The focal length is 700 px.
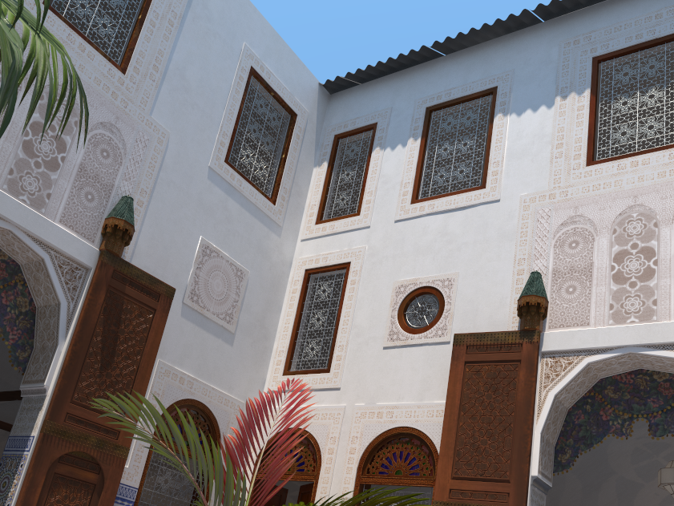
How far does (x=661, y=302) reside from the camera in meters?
4.11

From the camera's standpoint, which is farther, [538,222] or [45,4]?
[538,222]

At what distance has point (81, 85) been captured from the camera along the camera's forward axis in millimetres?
3149

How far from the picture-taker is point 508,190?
5.21 meters

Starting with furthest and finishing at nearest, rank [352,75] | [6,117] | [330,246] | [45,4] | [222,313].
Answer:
[352,75]
[330,246]
[222,313]
[6,117]
[45,4]

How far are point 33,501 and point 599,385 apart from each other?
345 centimetres

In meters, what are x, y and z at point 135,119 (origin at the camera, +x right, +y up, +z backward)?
(-1.37, 0.90, -5.00)

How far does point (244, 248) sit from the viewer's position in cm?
570

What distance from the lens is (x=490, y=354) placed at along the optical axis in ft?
14.7

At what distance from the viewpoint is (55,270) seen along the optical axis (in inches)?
169

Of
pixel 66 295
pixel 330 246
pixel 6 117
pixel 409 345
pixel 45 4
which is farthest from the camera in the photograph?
pixel 330 246

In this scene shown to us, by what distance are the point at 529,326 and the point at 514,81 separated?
2225 mm

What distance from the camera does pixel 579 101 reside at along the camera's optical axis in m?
5.24

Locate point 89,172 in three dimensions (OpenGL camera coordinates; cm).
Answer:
(-157, 50, -461)

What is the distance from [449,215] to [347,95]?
2.05m

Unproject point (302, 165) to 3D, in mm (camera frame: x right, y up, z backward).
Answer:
(-309, 774, -6509)

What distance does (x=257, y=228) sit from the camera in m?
5.87

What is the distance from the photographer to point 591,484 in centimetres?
598

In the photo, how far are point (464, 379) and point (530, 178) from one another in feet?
5.26

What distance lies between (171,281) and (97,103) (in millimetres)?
1246

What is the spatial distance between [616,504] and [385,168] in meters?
3.50

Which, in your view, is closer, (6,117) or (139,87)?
(6,117)

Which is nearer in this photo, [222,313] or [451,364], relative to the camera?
[451,364]
